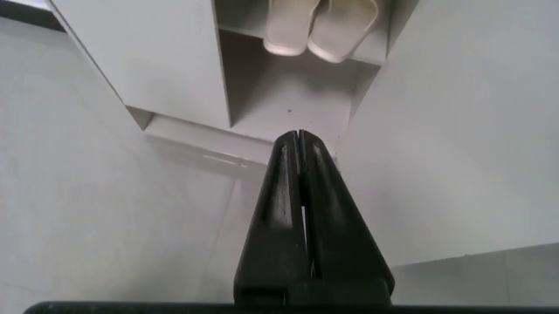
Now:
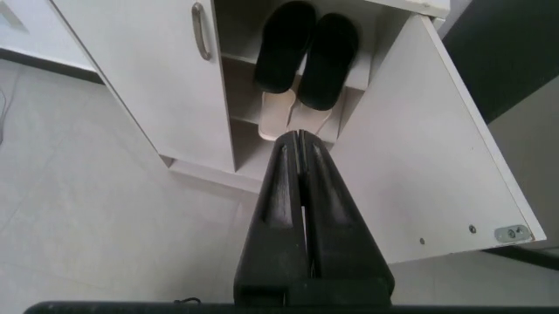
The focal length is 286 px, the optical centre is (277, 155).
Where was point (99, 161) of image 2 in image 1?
[55, 124]
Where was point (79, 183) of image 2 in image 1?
[27, 150]
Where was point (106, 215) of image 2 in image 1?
[59, 189]
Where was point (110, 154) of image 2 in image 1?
[70, 115]
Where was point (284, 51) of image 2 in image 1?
out of view
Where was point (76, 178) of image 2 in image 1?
[24, 144]
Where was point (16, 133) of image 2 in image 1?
out of view
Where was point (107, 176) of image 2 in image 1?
[65, 141]
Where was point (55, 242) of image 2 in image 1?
out of view
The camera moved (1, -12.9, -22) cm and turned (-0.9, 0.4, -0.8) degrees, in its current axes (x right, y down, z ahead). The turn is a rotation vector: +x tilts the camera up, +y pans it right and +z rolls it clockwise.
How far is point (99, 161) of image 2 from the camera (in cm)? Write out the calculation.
Same point in image 1: (55, 124)
Lens distortion: small
Without the rotation = (55, 124) rotated by (0.9, -0.4, 0.8) degrees = (52, 116)
Shift in x = 52 − 99 = -47 px
Pixels from centre = 52 − 277 = -225 px
Depth = (focal length × move right − pixels from centre × move ahead) / shift = (286 × 1 − (-225) × (-22)) / (-47) = (286 − 4950) / (-47) = -4664 / (-47) = 99.2 cm
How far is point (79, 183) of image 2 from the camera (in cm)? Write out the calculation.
Same point in image 1: (27, 150)
Lens distortion: small
Without the rotation = (27, 150) rotated by (0.9, -0.4, 0.8) degrees = (23, 142)
Shift in x = 23 − 79 = -56 px
Pixels from centre = 23 − 277 = -254 px
Depth = (focal length × move right − pixels from centre × move ahead) / shift = (286 × 1 − (-254) × (-22)) / (-56) = (286 − 5588) / (-56) = -5302 / (-56) = 94.7 cm
